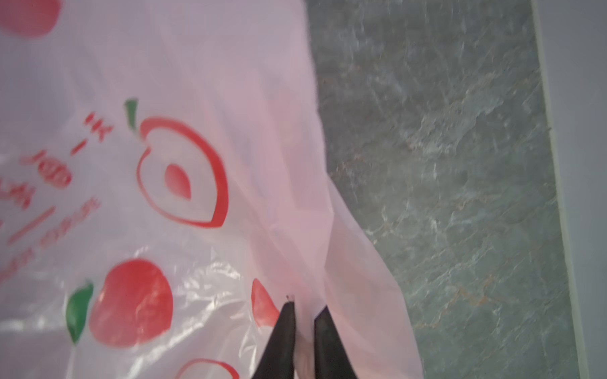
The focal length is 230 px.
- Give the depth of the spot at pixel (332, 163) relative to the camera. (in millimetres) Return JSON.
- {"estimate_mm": 172}
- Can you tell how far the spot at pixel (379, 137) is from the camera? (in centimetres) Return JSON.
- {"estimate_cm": 17.8}
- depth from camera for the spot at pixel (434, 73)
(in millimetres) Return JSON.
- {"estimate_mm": 183}
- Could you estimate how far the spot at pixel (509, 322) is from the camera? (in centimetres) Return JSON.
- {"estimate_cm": 20.9}
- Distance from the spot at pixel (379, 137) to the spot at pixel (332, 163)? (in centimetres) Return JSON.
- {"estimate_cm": 4.3}
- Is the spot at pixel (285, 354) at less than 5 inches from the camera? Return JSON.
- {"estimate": true}
